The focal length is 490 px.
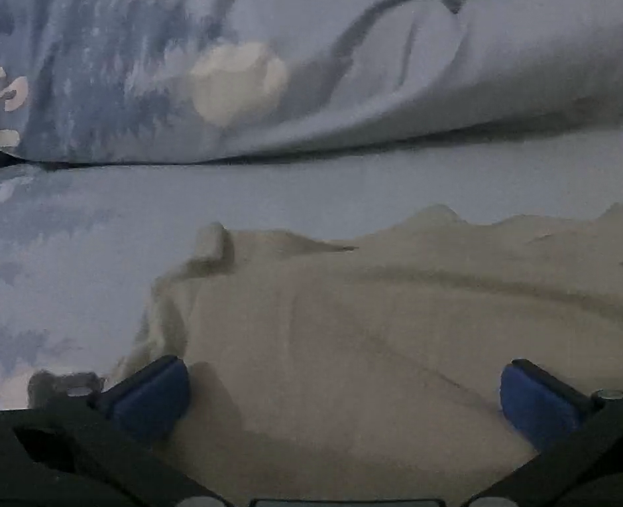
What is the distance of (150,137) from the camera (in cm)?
41.3

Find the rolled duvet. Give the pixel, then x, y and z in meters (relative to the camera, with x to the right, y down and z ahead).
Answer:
(333, 60), at (0.018, -0.172, 0.412)

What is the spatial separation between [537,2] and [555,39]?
1.98 inches

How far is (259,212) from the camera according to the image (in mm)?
356

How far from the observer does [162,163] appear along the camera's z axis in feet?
1.418

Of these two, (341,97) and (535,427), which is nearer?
(535,427)

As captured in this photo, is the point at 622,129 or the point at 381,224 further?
the point at 622,129

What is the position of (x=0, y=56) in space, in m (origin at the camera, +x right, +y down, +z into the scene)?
(-0.309, -0.187, 0.379)

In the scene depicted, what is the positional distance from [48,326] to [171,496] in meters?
0.222

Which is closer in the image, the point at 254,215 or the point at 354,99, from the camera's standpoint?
the point at 254,215

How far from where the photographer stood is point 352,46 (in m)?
0.419

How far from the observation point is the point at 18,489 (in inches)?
2.28

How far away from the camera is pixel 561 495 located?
0.060 metres

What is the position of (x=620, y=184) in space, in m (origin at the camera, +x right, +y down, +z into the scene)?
(0.307, -0.068, 0.414)

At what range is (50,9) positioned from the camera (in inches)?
14.81

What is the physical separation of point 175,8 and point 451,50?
0.263 meters

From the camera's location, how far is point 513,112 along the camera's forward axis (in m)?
0.477

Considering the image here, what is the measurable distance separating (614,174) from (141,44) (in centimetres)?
48.2
